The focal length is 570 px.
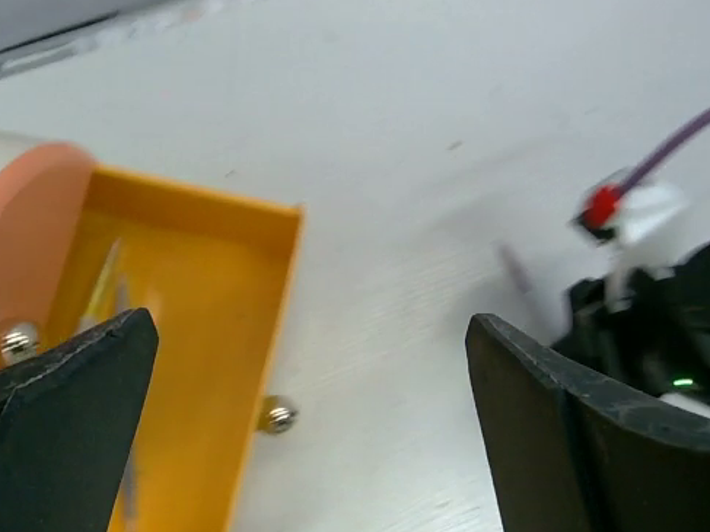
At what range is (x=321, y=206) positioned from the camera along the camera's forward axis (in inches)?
19.64

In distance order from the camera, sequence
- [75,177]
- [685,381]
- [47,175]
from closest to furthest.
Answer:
[47,175] → [75,177] → [685,381]

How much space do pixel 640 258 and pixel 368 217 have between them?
8.51 inches

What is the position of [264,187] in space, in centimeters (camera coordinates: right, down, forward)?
(-7.9, -6.9, 49.8)

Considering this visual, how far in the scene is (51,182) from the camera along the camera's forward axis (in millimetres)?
260

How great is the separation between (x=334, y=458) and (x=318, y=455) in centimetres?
1.3

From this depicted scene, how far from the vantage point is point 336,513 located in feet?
1.407

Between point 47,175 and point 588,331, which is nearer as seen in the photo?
point 47,175

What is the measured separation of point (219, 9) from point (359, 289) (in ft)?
1.027

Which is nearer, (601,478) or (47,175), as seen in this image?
(601,478)

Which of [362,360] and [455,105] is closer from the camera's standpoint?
[362,360]

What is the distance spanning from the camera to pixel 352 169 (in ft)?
1.681

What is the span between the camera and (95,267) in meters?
0.359

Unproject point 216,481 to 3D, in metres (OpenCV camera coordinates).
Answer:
(-0.082, 0.128, 0.337)

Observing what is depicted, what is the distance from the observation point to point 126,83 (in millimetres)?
512

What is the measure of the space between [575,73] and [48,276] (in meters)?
0.512

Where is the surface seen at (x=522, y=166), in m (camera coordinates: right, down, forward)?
(0.154, -0.091, 0.533)

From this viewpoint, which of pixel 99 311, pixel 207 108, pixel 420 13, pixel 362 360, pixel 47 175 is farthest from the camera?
pixel 420 13

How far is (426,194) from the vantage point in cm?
51.4

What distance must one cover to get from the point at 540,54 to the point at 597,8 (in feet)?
0.302

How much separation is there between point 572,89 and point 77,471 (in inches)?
22.43

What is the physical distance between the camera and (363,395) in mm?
456

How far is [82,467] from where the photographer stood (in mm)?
107
